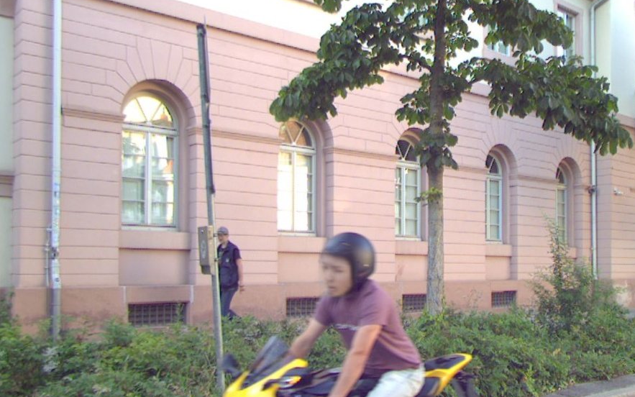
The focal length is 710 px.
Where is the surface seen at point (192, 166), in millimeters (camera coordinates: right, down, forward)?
(-2162, -521, 12749)

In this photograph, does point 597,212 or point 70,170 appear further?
point 597,212

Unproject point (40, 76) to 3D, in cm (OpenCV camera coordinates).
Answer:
(-410, -173, 1117)

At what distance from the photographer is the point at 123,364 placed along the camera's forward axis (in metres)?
6.83

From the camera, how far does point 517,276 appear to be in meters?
18.1

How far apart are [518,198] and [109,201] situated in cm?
1074

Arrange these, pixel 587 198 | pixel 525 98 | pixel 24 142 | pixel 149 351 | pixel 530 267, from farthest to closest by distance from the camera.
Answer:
pixel 587 198 → pixel 530 267 → pixel 24 142 → pixel 525 98 → pixel 149 351

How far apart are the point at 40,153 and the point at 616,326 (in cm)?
947

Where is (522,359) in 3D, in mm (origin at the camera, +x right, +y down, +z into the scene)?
(2435, 1839, 8193)

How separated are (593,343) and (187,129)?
7600 millimetres

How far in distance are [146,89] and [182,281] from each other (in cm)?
323

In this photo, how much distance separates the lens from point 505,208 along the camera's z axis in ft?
60.2

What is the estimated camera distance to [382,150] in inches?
598

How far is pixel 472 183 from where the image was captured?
670 inches

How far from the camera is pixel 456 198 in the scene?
16630 mm

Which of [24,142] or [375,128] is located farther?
[375,128]

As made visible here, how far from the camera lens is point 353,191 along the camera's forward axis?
48.4 ft

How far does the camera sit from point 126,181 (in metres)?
12.4

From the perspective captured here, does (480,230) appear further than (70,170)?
Yes

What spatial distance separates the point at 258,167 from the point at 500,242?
7.48 metres

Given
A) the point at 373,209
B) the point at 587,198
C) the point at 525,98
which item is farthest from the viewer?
the point at 587,198

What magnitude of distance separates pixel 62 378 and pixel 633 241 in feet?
58.2

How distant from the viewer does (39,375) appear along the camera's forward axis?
24.6 feet
